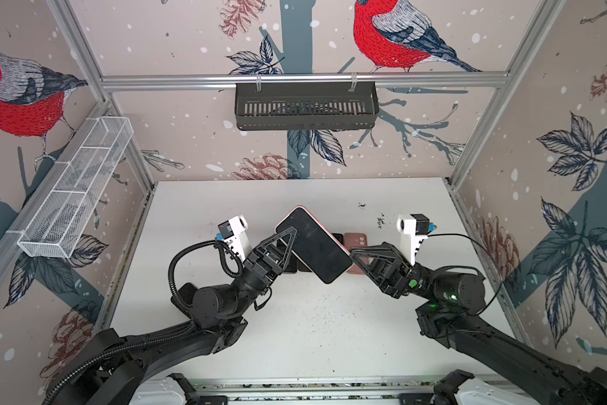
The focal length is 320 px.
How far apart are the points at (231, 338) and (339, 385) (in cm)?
36.2
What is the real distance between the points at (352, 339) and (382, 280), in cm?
35.8
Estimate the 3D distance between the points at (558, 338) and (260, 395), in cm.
75.1
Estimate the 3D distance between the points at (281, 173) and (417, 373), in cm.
80.3
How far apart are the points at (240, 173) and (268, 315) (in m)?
0.594
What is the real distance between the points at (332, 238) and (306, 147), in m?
0.670
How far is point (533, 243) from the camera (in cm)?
87.3
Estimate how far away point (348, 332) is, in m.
0.874
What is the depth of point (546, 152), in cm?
82.2
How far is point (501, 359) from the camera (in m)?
0.505
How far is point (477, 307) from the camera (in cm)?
53.3
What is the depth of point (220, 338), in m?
0.592
